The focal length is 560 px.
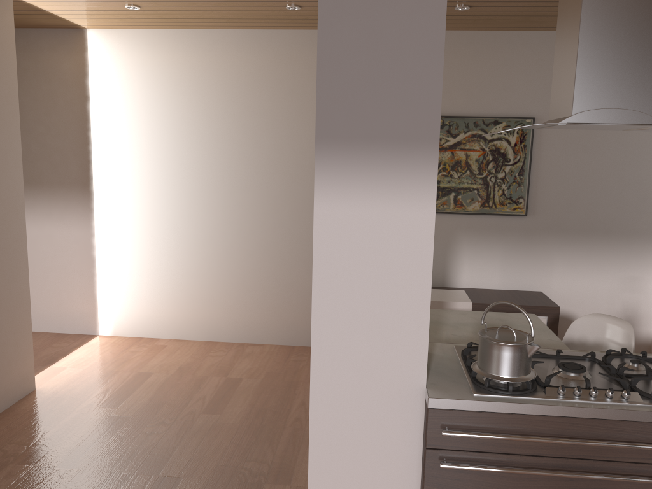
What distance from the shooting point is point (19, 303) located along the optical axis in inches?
149

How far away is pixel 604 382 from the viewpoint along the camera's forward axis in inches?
78.9

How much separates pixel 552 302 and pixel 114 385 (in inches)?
132

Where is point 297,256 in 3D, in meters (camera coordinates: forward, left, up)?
(4.92, 0.25, -0.11)

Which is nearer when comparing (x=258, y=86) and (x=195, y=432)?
(x=195, y=432)

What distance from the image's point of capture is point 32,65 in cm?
488

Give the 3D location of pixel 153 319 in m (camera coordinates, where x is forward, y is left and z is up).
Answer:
(5.13, 1.56, -0.68)

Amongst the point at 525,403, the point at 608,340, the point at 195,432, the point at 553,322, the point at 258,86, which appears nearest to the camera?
the point at 525,403

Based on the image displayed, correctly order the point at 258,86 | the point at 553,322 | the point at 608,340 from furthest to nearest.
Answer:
1. the point at 258,86
2. the point at 553,322
3. the point at 608,340

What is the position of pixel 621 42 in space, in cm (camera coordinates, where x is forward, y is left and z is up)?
(178, -93, 64)

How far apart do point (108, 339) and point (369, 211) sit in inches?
157

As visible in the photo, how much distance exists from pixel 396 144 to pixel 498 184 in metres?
3.08

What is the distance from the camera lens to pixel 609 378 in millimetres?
2045

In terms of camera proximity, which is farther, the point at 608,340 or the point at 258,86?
the point at 258,86

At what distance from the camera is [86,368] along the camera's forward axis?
14.5ft

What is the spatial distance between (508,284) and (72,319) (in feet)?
12.9

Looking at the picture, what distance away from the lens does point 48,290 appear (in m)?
5.18

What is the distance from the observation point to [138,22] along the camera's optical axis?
452 cm

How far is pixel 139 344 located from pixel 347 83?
12.7ft

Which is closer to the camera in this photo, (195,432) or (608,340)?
(608,340)

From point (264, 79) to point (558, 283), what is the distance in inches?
118

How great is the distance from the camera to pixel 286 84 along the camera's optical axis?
470 centimetres

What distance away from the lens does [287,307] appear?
5.00 m
